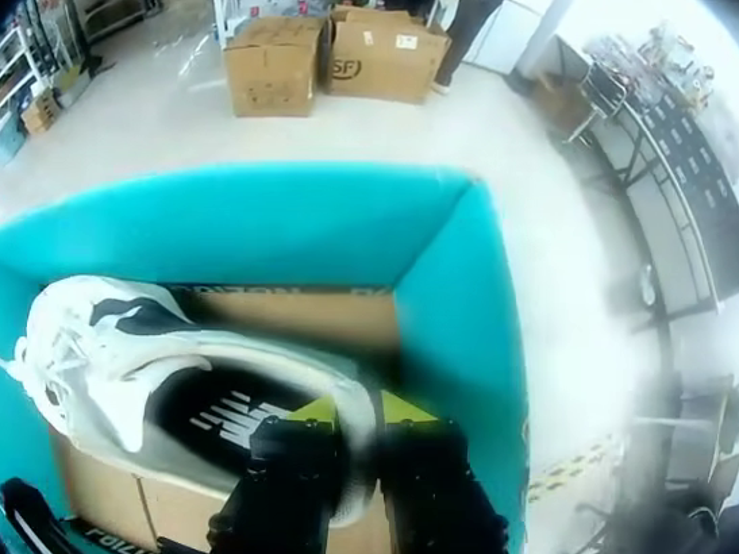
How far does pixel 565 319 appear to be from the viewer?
3.814 feet

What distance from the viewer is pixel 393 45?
1091 mm

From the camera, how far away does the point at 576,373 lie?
1.08 m

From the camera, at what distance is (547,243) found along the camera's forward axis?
4.229 ft

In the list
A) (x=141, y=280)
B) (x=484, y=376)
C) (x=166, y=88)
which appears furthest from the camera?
(x=166, y=88)

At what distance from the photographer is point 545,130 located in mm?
1702

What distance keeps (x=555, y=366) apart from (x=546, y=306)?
0.29m

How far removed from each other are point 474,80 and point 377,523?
2504 mm

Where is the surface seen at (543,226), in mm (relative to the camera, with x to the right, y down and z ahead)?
(944, -280, 1324)

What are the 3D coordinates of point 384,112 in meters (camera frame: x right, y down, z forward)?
(0.086, -0.909, 1.395)

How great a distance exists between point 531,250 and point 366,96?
1.23 m

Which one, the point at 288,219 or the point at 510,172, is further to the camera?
the point at 510,172

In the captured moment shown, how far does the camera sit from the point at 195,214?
0.387 ft

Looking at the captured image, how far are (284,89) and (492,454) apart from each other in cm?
149.9

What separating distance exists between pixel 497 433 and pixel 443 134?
63.49 inches

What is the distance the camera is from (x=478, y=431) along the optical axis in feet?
0.36

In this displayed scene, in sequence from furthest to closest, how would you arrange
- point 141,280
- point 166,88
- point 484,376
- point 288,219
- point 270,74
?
point 166,88 → point 270,74 → point 141,280 → point 288,219 → point 484,376

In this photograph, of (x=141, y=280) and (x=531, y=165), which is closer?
(x=141, y=280)

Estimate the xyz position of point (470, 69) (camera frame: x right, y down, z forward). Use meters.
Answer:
(0.855, -1.744, 1.820)

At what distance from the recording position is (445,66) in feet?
4.47

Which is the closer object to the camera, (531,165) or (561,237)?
(561,237)

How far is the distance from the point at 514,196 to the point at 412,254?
1.45 m

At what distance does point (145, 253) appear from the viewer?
14.2cm
